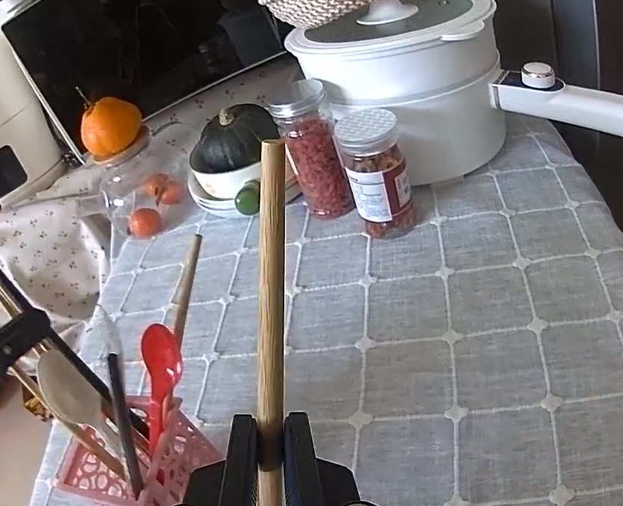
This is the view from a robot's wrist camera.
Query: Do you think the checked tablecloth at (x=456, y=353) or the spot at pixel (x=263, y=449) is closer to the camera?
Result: The spot at pixel (x=263, y=449).
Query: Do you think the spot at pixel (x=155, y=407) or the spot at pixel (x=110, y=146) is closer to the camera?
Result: The spot at pixel (x=155, y=407).
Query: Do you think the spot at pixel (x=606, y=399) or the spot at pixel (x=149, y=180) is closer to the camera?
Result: The spot at pixel (x=606, y=399).
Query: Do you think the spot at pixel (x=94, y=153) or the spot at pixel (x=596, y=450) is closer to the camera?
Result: The spot at pixel (x=596, y=450).
